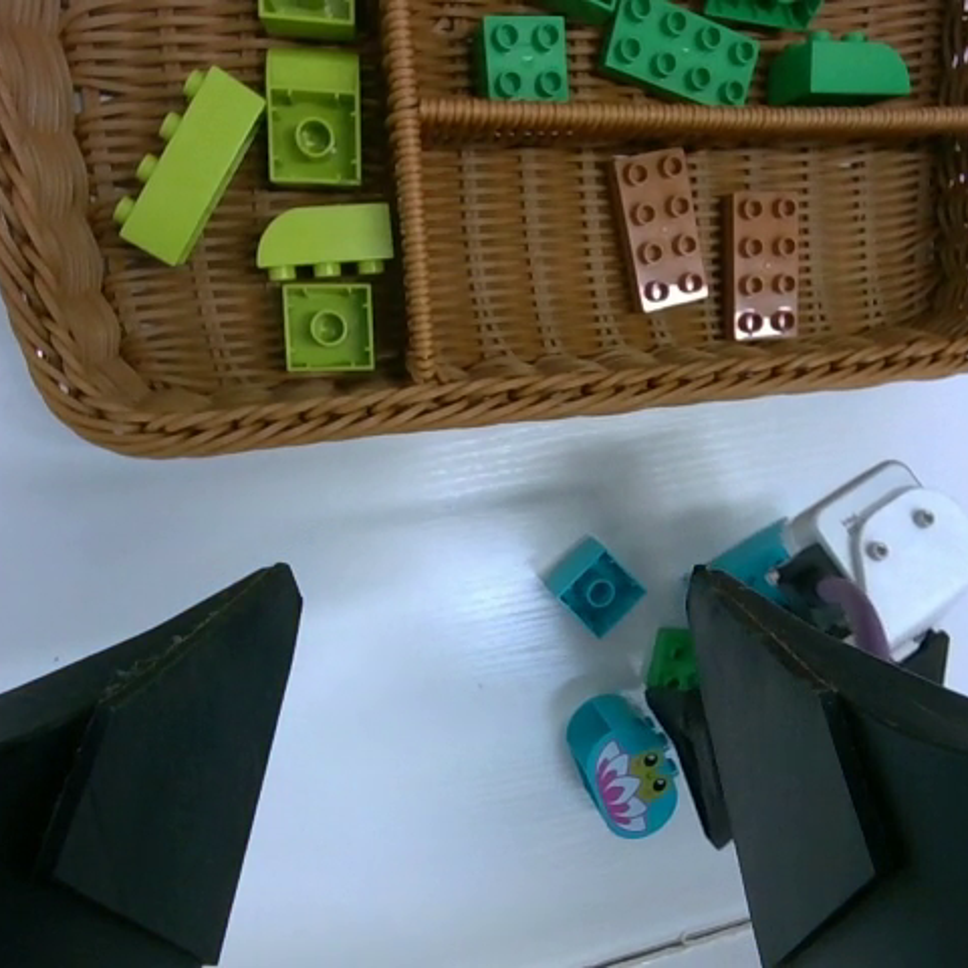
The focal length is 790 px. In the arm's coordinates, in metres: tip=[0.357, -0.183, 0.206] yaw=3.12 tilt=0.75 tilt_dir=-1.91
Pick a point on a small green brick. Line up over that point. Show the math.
Small green brick: pixel (521, 51)
Where the gripper would land: (378, 455)
Offset right in the image ≈ 0.053 m
Offset up in the image ≈ 0.152 m
Image right, in the arm's axes = (cos(yaw), sin(yaw)) = (cos(3.12), sin(3.12)) = (-1.000, 0.022)
Image up, in the arm's axes = (-sin(yaw), cos(yaw)) = (-0.022, -1.000)
Move = offset right · image right + offset up · image up = 0.053 · (-1.000, 0.022) + 0.152 · (-0.022, -1.000) = (-0.056, -0.151) m
New position = tip + move = (0.357, -0.183) + (-0.056, -0.151) = (0.301, -0.334) m
Length of the move = √((-0.056)² + (-0.151)²) = 0.161 m
Lined up before the move (within 0.02 m)? 0.161 ≥ 0.02, so no
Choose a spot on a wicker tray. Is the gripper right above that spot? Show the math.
Wicker tray: pixel (507, 321)
Where the gripper would land: (378, 455)
Offset right in the image ≈ 0.054 m
Offset up in the image ≈ 0.055 m
Image right, in the arm's axes = (cos(yaw), sin(yaw)) = (cos(3.12), sin(3.12)) = (-1.000, 0.022)
Image up, in the arm's axes = (-sin(yaw), cos(yaw)) = (-0.022, -1.000)
Move = offset right · image right + offset up · image up = 0.054 · (-1.000, 0.022) + 0.055 · (-0.022, -1.000) = (-0.055, -0.054) m
New position = tip + move = (0.357, -0.183) + (-0.055, -0.054) = (0.302, -0.237) m
Length of the move = √((-0.055)² + (-0.054)²) = 0.077 m
Lined up (within 0.02 m)? 0.077 ≥ 0.02, so no
